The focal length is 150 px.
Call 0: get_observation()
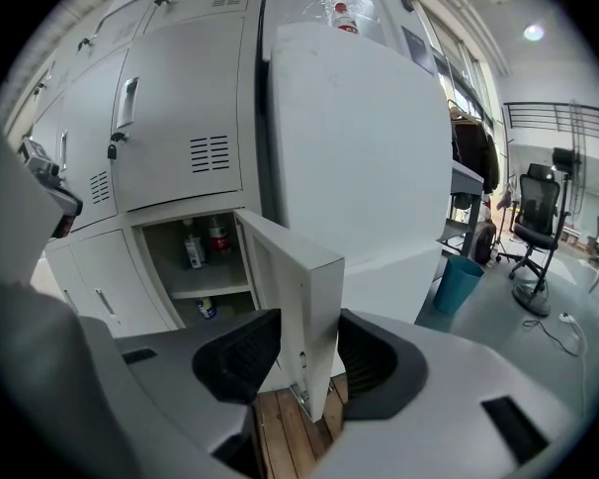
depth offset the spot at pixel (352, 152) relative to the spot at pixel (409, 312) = -20.9 centimetres
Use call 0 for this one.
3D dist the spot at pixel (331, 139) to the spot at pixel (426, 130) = 27.6 centimetres
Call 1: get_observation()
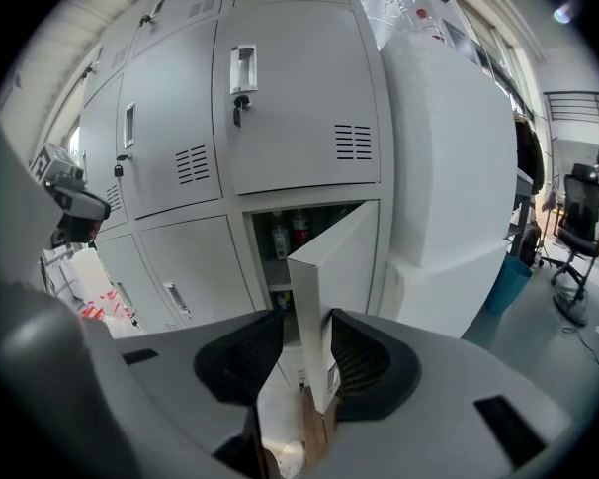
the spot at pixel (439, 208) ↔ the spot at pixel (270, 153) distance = 31.4 centimetres
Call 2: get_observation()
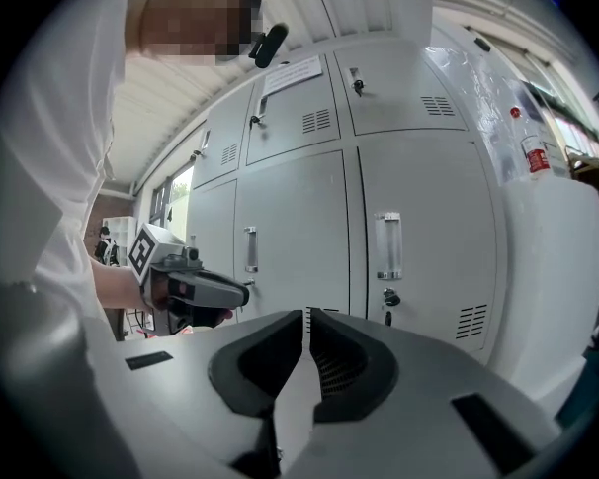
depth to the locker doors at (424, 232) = 19.8 centimetres
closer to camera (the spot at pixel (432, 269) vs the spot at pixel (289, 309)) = the spot at pixel (432, 269)
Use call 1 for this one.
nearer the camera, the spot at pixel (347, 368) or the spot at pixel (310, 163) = the spot at pixel (347, 368)
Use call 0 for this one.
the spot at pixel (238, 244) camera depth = 60.6 centimetres
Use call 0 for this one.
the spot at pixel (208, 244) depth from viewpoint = 53.7 centimetres
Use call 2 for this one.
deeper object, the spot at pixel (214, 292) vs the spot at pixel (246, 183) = the spot at pixel (246, 183)
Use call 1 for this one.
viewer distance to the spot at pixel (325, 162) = 22.9 centimetres
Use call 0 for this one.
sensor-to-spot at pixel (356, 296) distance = 32.0 centimetres
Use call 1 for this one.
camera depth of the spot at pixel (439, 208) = 20.9 centimetres
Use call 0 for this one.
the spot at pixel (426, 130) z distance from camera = 24.1 centimetres
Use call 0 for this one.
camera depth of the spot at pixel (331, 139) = 21.2 centimetres
